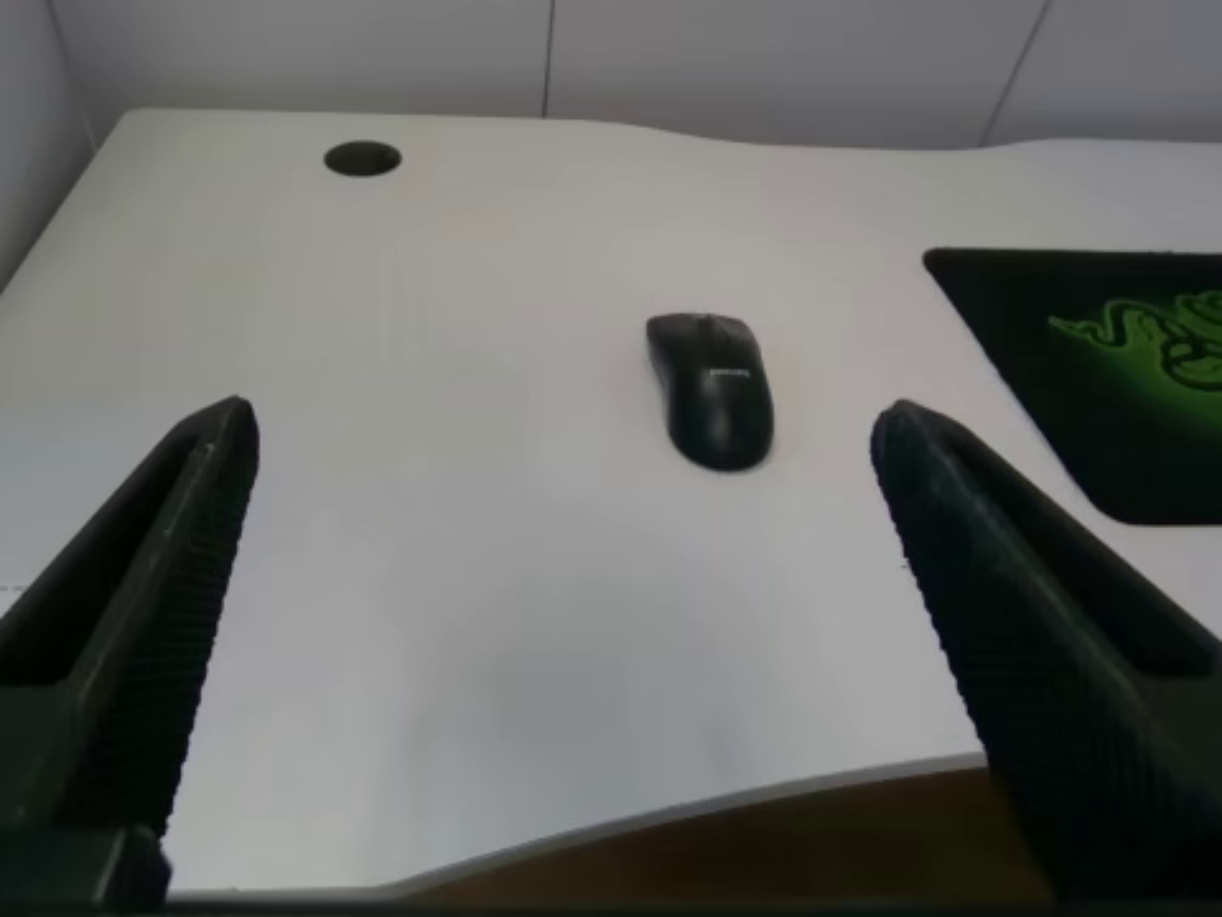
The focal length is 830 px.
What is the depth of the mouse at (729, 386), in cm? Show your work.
Actual size ≈ 5.1 cm
Opposite edges: (666, 401), (765, 378)
Size in pixels = √((765 − 666)² + (401 − 378)²) = 102 px
Distance from the camera = focal length × actual size ÷ size in pixels = 830 × 5.1 ÷ 102 = 41.5 cm
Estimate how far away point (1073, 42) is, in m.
0.686
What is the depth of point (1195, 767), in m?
0.064
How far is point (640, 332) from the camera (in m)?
0.495
